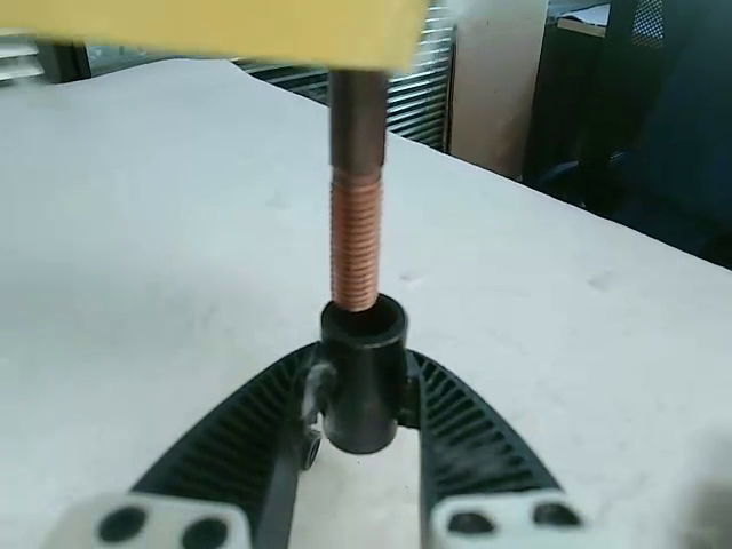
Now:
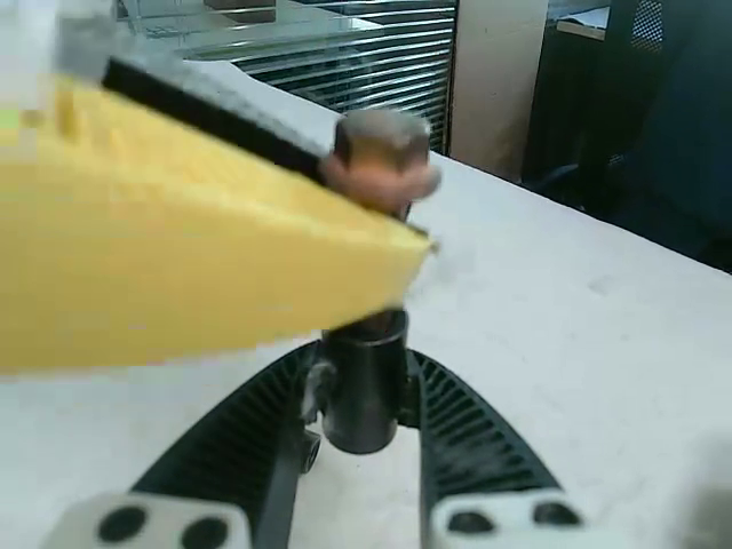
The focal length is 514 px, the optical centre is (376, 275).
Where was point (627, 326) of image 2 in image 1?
[628, 323]
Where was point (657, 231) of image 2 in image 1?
[658, 228]
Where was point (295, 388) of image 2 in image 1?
on the gripper
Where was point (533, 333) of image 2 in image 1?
[534, 330]
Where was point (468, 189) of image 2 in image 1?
[469, 186]
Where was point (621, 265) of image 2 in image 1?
[622, 262]
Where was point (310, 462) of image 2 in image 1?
[311, 460]
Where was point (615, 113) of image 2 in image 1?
[617, 110]
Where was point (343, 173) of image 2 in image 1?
moved
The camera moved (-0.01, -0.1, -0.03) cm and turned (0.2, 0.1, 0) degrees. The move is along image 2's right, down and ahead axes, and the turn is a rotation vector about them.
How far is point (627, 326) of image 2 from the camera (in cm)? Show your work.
Same point in image 1: (628, 323)
Lens distortion: small
Without the rotation = (628, 323) rotated by (-0.2, -0.1, 0) degrees = (627, 325)
Shift in y = 325 − 326 = -1 px, too small to triangulate
Depth ≈ 34.5 cm
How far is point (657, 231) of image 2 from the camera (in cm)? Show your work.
Same point in image 1: (658, 228)
Lens distortion: small
Without the rotation = (658, 228) rotated by (-0.2, -0.1, 0) degrees = (657, 230)
Shift in y = 230 − 231 = -1 px, too small to triangulate
Depth ≈ 61.0 cm
